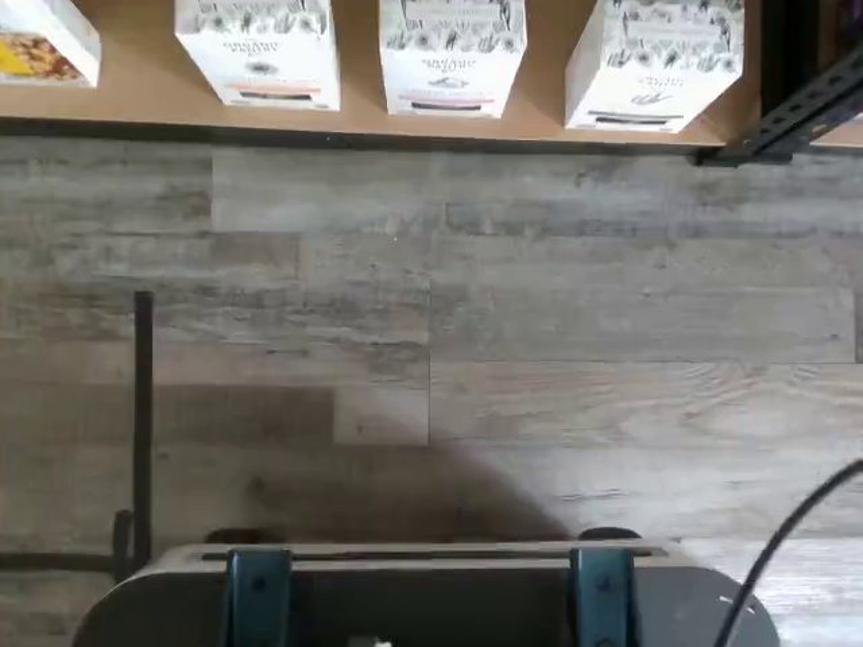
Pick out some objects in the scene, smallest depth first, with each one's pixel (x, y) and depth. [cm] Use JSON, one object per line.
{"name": "white food box", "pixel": [635, 65], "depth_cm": 67.9}
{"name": "white food box", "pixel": [463, 58], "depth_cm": 68.8}
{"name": "white food box", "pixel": [252, 53], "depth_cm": 70.7}
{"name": "white food box", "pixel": [42, 42], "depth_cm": 73.9}

